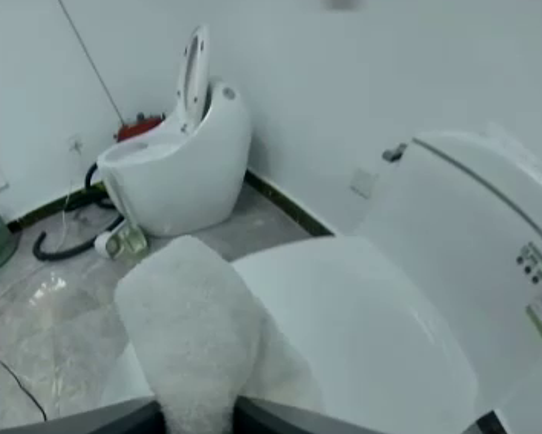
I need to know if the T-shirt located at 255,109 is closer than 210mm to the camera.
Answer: No T-shirt in view, so I can't say.
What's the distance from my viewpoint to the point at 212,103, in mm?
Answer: The point at 212,103 appears at a camera distance of 817mm.
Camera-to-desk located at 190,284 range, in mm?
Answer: I'd need a view that shows the desk, and this one doesn't.
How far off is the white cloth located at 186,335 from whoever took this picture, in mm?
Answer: The distance between the lens and the white cloth located at 186,335 is 85mm.
